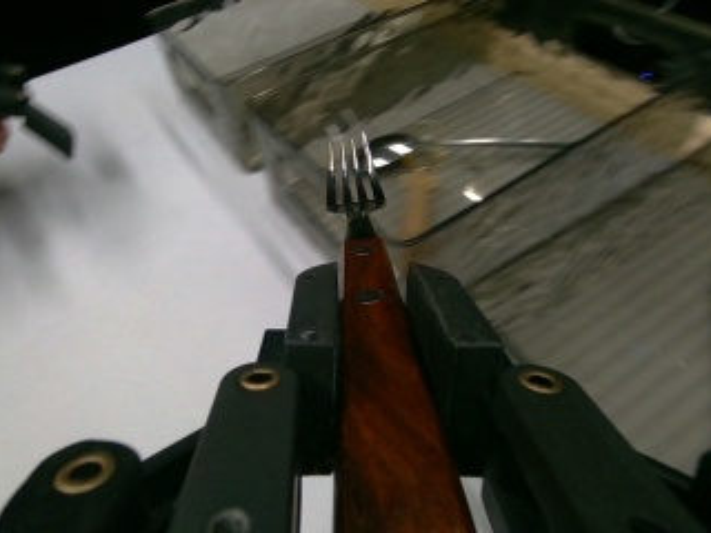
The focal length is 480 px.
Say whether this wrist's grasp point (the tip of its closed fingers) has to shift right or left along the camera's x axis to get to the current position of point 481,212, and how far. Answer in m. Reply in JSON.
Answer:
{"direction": "right", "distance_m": 0.056}

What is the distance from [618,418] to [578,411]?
0.653 ft

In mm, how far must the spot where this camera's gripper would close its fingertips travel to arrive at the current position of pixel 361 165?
94

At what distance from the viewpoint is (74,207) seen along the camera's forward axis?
14.09 inches

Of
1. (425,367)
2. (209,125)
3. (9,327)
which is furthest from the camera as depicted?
(209,125)

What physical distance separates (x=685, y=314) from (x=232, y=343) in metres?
0.245

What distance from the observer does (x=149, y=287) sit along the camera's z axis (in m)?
0.301

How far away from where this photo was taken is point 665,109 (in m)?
0.278

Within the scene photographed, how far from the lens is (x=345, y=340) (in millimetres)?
91

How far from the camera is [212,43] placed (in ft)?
1.429

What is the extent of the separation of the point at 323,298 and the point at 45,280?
30.0cm

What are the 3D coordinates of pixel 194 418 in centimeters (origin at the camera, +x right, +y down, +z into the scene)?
(-8.3, 7.8, 24.3)

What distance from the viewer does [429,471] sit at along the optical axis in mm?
65

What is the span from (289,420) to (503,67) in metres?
0.434

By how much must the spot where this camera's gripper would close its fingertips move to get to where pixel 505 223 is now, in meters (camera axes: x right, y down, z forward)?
(0.074, -0.029, 0.139)

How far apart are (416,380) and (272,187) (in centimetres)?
26.4

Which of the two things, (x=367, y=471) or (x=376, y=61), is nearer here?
(x=367, y=471)

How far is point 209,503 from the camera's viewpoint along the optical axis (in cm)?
4.8

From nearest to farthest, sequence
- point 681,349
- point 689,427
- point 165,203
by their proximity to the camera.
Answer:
point 689,427 → point 681,349 → point 165,203

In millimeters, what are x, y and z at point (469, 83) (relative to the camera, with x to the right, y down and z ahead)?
(96, -155, 415)

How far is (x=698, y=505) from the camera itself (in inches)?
2.36

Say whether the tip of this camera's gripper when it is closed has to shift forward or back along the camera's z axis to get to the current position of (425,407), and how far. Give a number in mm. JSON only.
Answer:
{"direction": "back", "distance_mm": 37}

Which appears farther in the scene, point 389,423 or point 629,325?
point 629,325

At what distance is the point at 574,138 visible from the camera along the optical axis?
0.364m

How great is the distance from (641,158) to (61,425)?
36.6cm

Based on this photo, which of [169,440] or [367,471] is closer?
[367,471]

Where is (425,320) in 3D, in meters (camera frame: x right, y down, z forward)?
(0.013, 0.010, 0.091)
